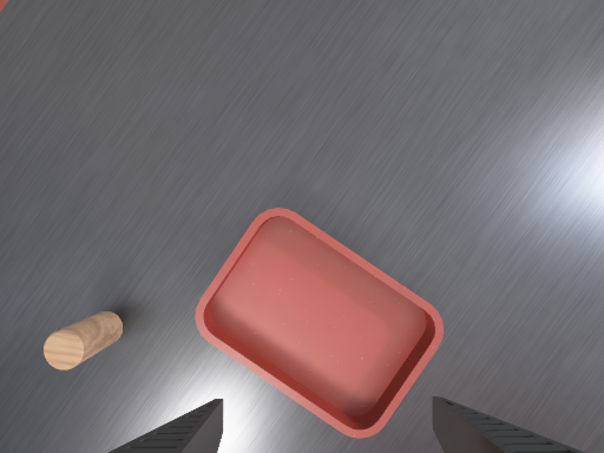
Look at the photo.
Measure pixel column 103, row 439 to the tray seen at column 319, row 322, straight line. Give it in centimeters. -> About 20.5 cm.
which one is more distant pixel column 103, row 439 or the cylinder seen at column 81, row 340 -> Pixel column 103, row 439.
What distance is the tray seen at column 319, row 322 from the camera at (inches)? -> About 10.5 in.
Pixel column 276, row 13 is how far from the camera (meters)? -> About 0.269 m.
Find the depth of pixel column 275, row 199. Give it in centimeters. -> About 26.9 cm.
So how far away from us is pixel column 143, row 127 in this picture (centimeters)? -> About 27.0 cm.
